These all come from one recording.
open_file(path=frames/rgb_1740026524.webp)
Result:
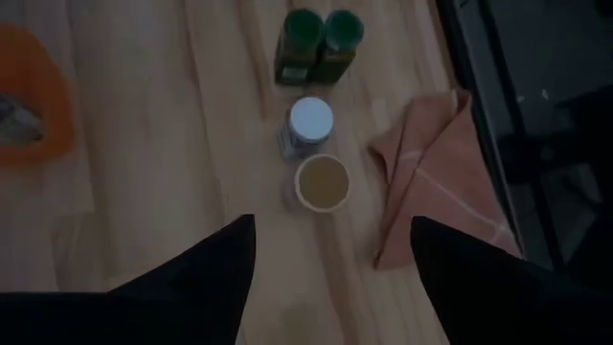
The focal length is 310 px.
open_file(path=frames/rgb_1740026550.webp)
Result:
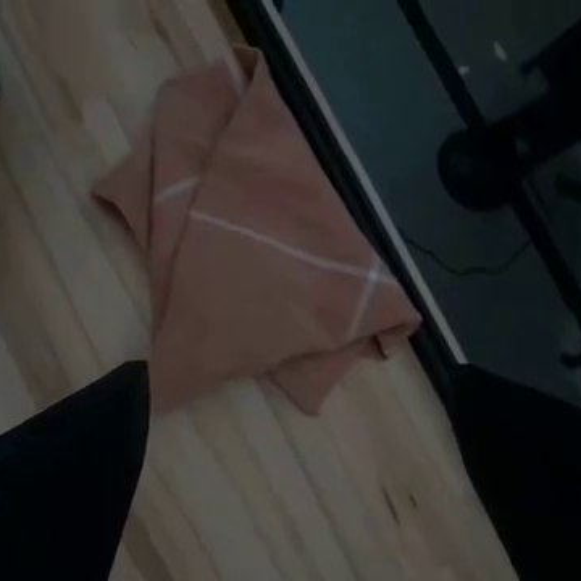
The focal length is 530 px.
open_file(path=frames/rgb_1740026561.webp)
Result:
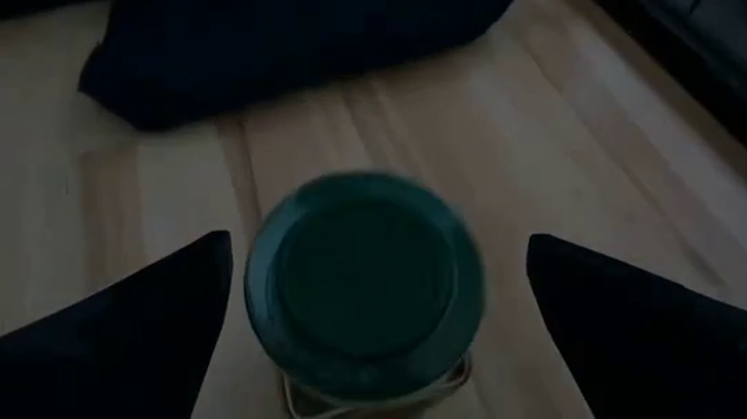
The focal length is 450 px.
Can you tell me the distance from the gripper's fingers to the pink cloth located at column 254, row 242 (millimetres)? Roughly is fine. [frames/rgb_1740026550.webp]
~293 mm
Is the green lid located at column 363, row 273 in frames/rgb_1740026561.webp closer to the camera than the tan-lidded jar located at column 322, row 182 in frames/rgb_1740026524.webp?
Yes
